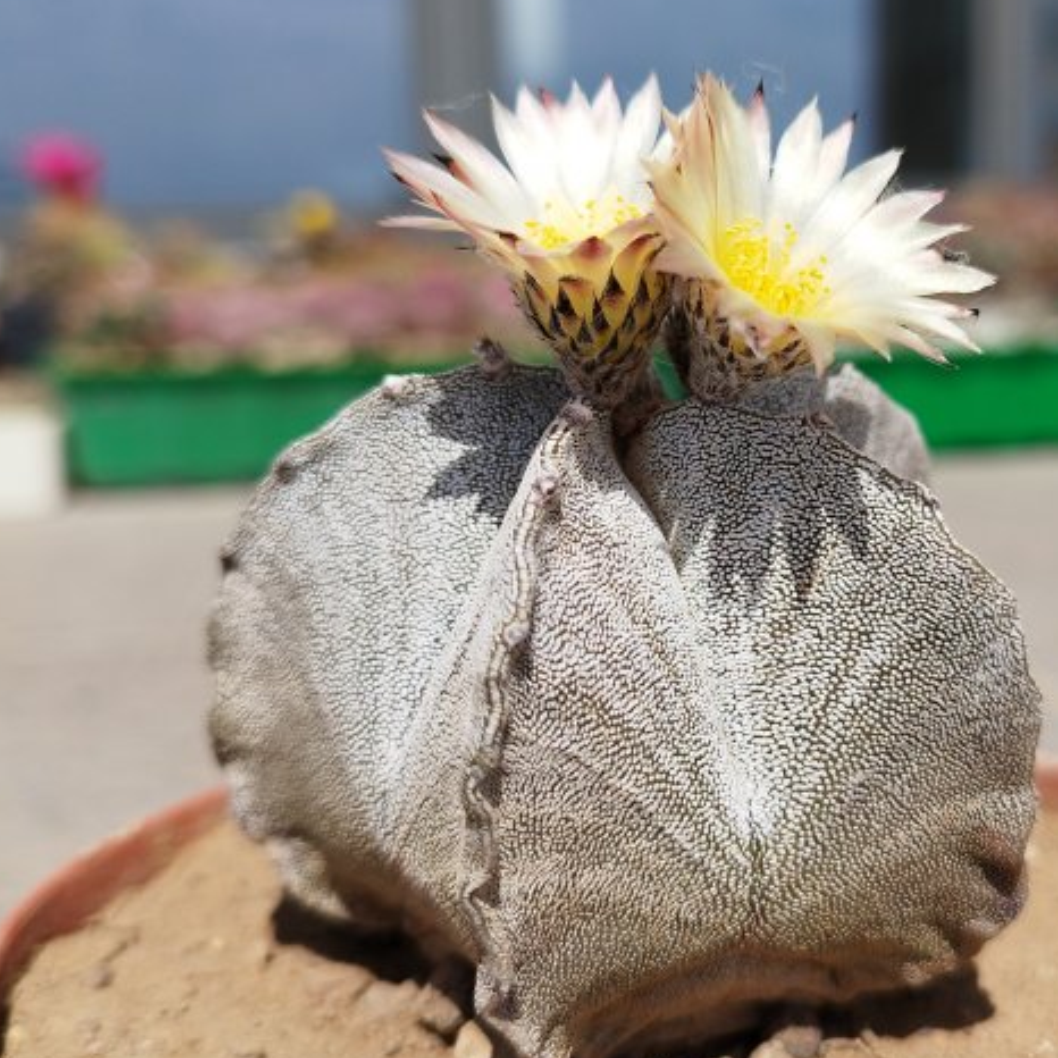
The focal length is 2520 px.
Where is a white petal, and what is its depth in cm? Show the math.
Location: (798, 169)
Edge pixels: (791, 221), (811, 101)
Apparent span = √((811 - 791)² + (221 - 101)²) = 122 px
Actual span ≈ 1.5 cm
Depth = focal length · actual span / apparent span = 2520 · 1.5 / 122 = 31.0 cm
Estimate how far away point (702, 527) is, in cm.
31.7
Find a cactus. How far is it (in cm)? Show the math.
Location: (634, 645)
Edge pixels: (525, 101), (702, 1034)
Apparent span = √((702 - 525)² + (1034 - 101)²) = 950 px
Actual span ≈ 11.9 cm
Depth = focal length · actual span / apparent span = 2520 · 11.9 / 950 = 31.6 cm
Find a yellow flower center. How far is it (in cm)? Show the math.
Location: (770, 269)
Edge pixels: (723, 234), (820, 303)
Apparent span = √((820 - 723)² + (303 - 234)²) = 119 px
Actual span ≈ 1.5 cm
Depth = focal length · actual span / apparent span = 2520 · 1.5 / 119 = 31.8 cm
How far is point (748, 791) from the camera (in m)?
0.312
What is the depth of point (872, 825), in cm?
31.6
